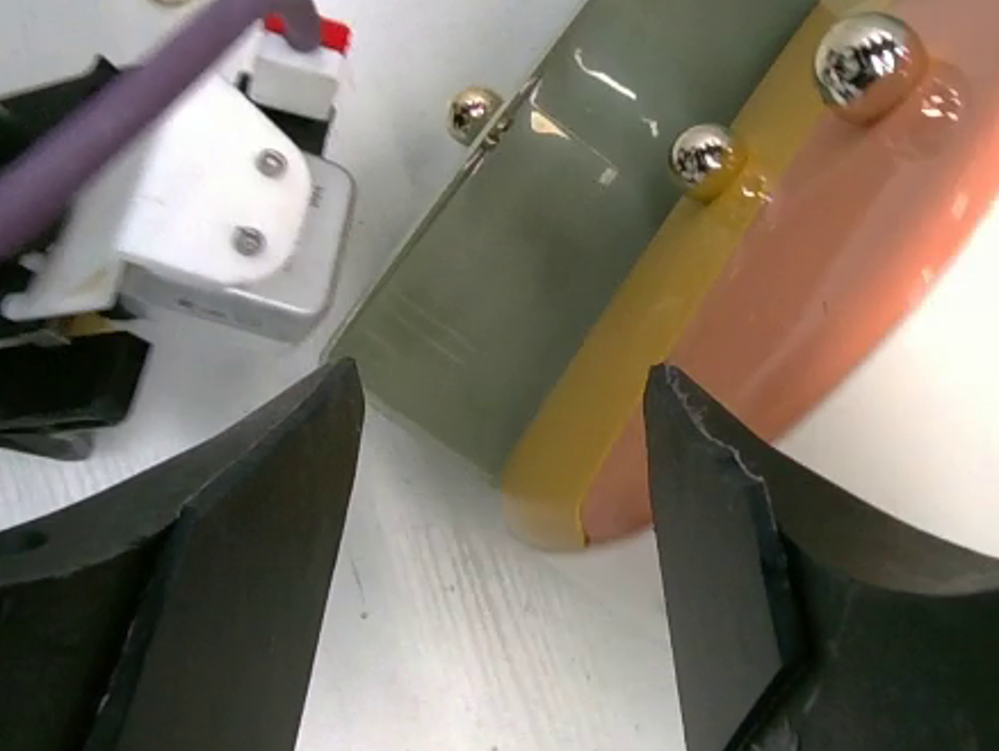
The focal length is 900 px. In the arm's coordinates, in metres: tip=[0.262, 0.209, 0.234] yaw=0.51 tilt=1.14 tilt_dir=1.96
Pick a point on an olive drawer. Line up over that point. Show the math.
Olive drawer: pixel (562, 229)
Going straight down, the gripper lands at: (408, 435)
Error right in the picture ≈ 0.048 m
Error up in the picture ≈ 0.069 m
Picture right, in the arm's axes = (cos(yaw), sin(yaw)) = (cos(0.51), sin(0.51)) = (0.873, 0.488)
Picture up, in the arm's axes = (-sin(yaw), cos(yaw)) = (-0.488, 0.873)
Move = error right × picture right + error up × picture up = 0.048 × (0.873, 0.488) + 0.069 × (-0.488, 0.873) = (0.008, 0.084) m
New position = tip + move = (0.262, 0.209) + (0.008, 0.084) = (0.270, 0.293) m
Distance to move = √(0.008² + 0.084²) = 0.084 m
Lined up to begin with (within 0.02 m)? 0.084 ≥ 0.02, so no
